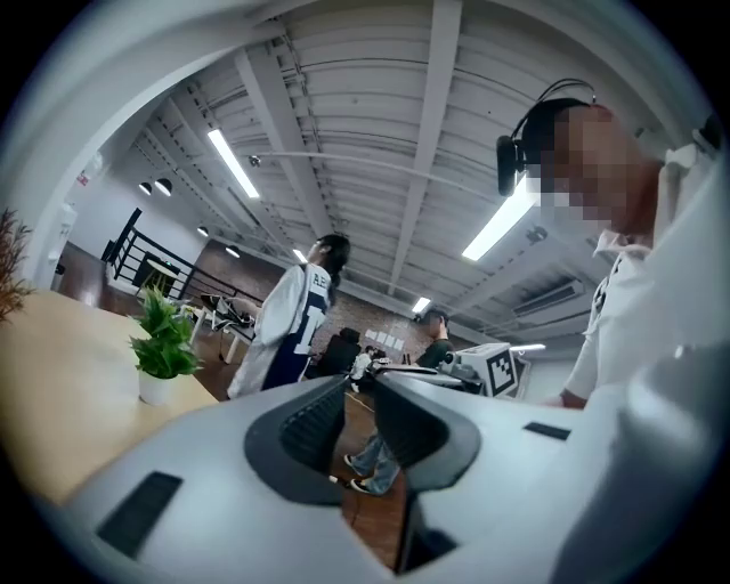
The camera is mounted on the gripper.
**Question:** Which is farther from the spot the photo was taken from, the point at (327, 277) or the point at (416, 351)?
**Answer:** point at (416, 351)

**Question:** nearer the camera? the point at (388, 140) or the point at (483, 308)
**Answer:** point at (388, 140)

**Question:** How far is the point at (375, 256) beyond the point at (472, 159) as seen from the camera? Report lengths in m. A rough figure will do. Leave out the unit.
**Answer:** 2.6

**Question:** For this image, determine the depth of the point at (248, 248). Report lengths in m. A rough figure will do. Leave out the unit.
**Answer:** 4.9

